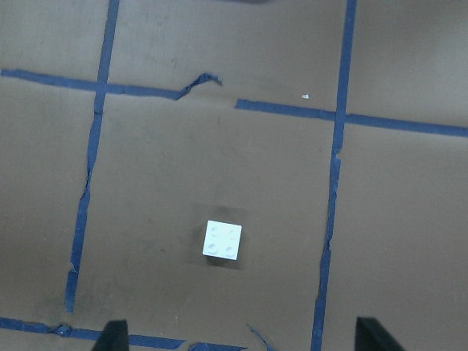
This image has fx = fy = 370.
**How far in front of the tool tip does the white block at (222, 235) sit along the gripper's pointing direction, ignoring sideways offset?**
17.9 cm.

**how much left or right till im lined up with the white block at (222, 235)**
Left 0.3 cm.

